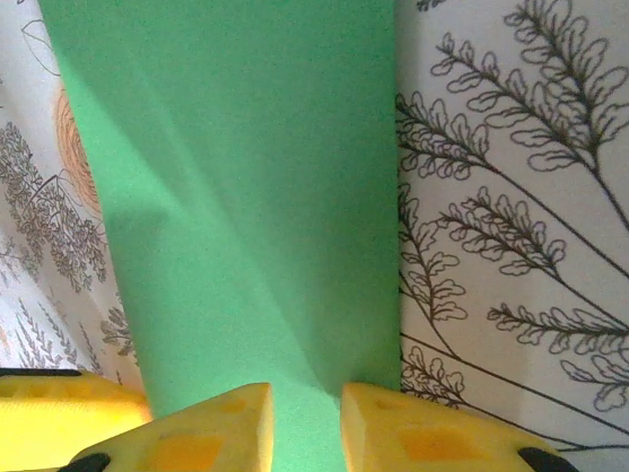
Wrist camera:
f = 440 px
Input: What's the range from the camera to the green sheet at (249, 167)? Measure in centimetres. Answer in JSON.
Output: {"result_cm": 8.6}
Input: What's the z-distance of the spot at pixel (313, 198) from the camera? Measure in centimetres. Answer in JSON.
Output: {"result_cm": 7.9}
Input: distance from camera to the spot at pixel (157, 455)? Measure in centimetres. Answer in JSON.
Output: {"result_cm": 6.6}
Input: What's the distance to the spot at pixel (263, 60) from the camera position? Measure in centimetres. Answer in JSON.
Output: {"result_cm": 7.6}
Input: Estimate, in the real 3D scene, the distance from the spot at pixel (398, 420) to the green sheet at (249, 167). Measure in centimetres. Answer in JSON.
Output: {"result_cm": 5.3}
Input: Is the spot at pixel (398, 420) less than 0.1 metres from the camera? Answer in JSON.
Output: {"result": true}
